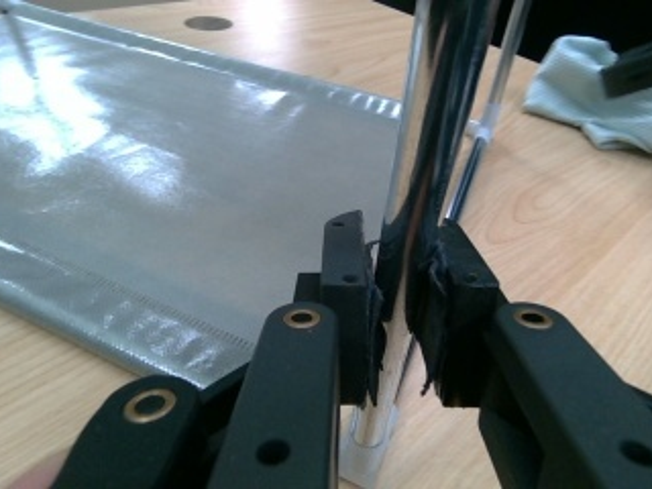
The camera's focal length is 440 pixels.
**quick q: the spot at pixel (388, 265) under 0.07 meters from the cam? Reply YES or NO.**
NO.

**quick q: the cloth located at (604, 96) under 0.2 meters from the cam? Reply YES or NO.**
NO.

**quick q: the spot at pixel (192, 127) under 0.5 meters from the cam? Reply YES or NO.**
YES.

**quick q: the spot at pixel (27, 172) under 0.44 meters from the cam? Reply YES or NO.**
YES.

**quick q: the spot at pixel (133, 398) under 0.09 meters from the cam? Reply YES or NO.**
YES.

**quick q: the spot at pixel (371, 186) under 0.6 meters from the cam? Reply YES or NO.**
YES.

